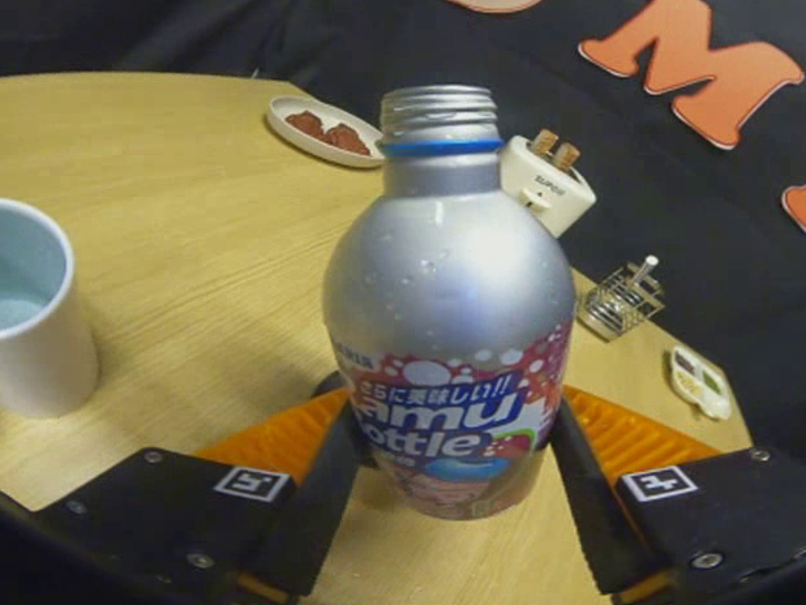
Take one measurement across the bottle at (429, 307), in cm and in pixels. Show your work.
True size ≈ 5.9 cm
Endpoints: (331, 340), (567, 262)
Apparent size = √((567 - 331)² + (340 - 262)²) = 249 px
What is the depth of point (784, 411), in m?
0.67
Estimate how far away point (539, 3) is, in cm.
62.1
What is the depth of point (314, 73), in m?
0.78
